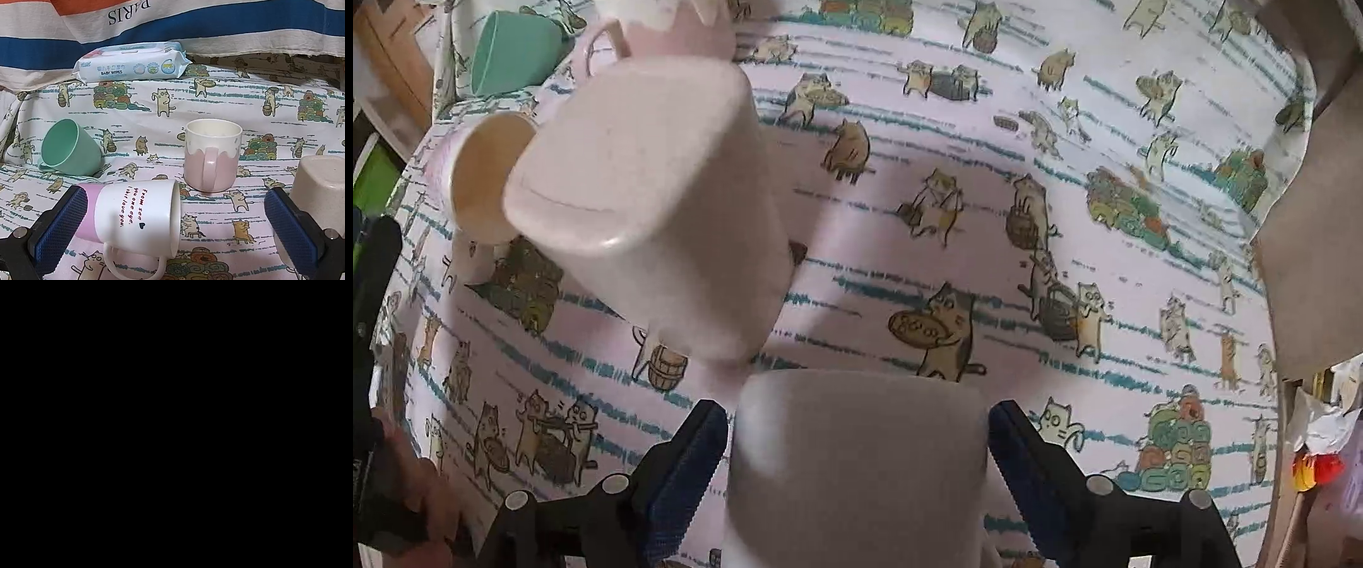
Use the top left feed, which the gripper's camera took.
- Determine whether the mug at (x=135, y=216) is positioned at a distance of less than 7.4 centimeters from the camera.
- no
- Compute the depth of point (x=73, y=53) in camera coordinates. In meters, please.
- 0.389 meters
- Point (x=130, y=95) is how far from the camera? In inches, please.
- 14.3 inches
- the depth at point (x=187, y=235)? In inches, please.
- 8.9 inches
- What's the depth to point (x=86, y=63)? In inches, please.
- 13.4 inches
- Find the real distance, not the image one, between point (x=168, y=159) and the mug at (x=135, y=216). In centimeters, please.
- 23.0 centimeters
